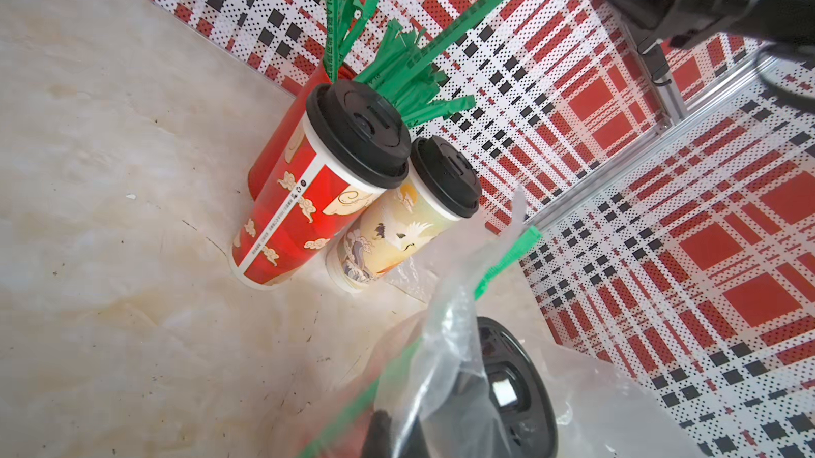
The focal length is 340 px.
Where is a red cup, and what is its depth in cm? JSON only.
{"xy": [343, 156], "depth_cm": 21.8}
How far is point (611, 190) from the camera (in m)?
0.84
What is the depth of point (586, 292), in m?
0.81
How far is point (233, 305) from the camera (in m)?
0.30
